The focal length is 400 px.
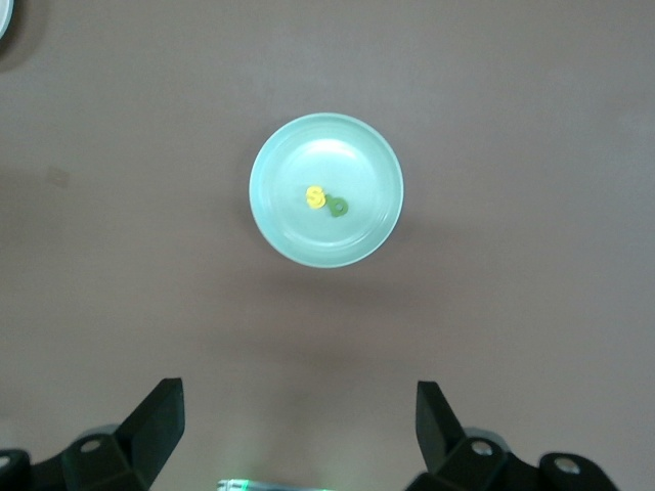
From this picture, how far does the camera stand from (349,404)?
0.61 metres

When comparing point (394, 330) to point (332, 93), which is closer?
point (332, 93)

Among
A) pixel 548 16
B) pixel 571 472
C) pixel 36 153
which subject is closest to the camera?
pixel 571 472

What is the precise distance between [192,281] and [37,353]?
0.910 feet

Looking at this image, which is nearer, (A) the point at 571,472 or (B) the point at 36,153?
(A) the point at 571,472

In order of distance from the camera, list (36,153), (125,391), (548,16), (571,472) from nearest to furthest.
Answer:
(571,472), (548,16), (36,153), (125,391)

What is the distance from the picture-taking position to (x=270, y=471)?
649 millimetres

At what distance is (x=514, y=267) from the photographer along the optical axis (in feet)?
1.83

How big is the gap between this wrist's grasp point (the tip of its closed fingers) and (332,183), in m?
0.39

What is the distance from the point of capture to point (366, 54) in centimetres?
49.1

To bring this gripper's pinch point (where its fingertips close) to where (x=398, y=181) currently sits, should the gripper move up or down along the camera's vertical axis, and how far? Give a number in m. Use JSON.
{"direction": "up", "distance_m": 0.143}

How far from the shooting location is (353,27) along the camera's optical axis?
0.48m

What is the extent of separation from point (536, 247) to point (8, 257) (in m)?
0.75

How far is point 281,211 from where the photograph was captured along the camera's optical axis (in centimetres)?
53.8

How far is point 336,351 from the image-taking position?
593mm

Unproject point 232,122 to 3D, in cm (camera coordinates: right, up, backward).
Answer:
(-12.6, 16.2, -51.3)

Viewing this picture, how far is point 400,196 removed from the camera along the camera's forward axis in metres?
0.51

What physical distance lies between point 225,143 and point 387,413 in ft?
1.54

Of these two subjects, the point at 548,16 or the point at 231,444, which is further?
the point at 231,444

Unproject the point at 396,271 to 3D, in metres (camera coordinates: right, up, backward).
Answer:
(0.094, -0.035, -0.561)

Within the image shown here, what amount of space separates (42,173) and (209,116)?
245 millimetres

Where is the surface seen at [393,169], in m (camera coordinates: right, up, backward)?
(0.081, 0.099, -0.505)

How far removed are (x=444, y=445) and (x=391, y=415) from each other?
1.806 ft

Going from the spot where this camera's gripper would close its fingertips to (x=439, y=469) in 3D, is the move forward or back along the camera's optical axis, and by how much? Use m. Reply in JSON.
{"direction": "back", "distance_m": 0.068}

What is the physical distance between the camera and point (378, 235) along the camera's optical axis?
1.737ft

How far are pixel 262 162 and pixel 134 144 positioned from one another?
0.577 feet

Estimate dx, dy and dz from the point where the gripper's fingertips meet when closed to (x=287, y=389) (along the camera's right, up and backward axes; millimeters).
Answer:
(-56, -160, -446)
